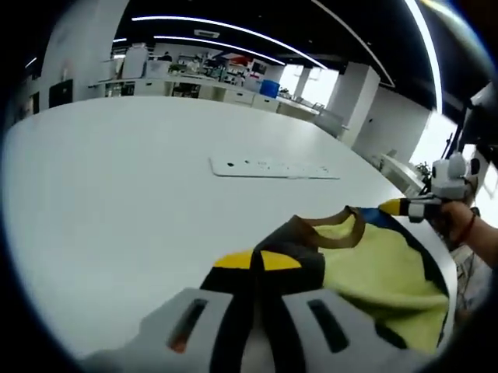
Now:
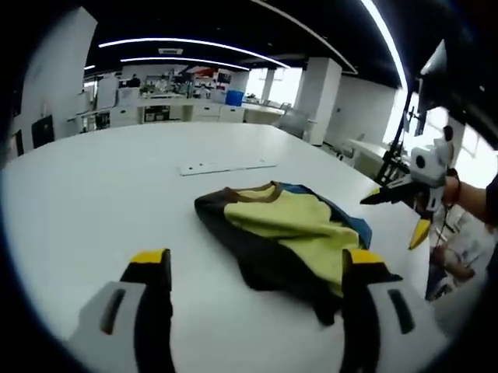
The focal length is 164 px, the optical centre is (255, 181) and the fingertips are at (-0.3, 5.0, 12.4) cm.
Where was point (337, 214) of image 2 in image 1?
[430, 266]
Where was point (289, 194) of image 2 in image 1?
[374, 231]
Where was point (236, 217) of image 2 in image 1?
[339, 293]
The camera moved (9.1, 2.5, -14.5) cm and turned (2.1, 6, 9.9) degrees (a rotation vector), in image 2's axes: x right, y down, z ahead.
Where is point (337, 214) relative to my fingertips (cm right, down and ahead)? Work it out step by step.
Match in image 1: (430, 266)
Lens distortion: too large to triangulate
Estimated depth: about 24.9 cm
Right of the camera: about 13.9 cm
Down from the camera: about 5.4 cm
From the fingertips = (right, down, depth) - fingertips = (13.9, 5.4, 24.9) - (-0.3, 5.0, 12.4) = (14.2, 0.4, 12.5) cm
If I closed now, would that point be between the fingertips? no
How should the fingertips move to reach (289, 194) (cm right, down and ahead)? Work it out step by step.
Match in image 1: (374, 231)
Lens distortion: too large to triangulate
Estimated depth: about 36.7 cm
Right of the camera: about 7.9 cm
Down from the camera: about 2.9 cm
From the fingertips = (right, down, depth) - fingertips = (7.9, 2.9, 36.7) - (-0.3, 5.0, 12.4) = (8.2, -2.1, 24.3) cm
If I closed now, would that point be between the fingertips? no
